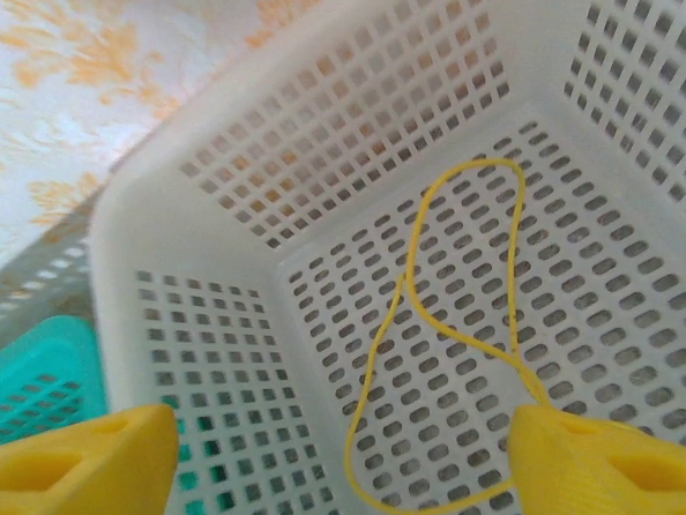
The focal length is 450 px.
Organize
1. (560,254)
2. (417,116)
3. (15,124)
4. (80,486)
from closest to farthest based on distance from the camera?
(80,486) → (15,124) → (560,254) → (417,116)

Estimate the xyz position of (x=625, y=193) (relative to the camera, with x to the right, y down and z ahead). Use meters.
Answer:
(0.134, -0.030, 0.212)

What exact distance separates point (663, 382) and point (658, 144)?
10.0 centimetres

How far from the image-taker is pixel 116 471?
70 mm

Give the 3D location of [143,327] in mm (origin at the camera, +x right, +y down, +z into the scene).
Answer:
(-85, 30, 191)

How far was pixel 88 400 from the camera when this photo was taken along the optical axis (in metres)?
0.179

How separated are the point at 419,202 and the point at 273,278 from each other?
0.099 meters

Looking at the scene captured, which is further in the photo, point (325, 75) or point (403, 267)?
point (403, 267)

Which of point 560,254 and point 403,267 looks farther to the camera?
point 403,267

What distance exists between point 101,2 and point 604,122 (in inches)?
8.75

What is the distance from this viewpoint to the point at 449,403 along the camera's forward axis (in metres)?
0.219

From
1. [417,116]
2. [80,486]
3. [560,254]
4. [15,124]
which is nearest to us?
[80,486]

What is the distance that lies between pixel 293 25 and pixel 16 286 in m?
0.212

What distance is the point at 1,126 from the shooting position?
0.186 meters

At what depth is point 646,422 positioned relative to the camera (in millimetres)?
184

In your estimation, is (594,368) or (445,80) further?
(445,80)

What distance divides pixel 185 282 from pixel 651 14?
0.729 feet

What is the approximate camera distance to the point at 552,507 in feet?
0.251

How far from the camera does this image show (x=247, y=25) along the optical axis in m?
0.198

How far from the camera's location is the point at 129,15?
0.174 meters

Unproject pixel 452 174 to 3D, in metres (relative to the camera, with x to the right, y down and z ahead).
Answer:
(0.061, -0.046, 0.252)

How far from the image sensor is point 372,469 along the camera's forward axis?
22.4 cm

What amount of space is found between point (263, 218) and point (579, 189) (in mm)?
167
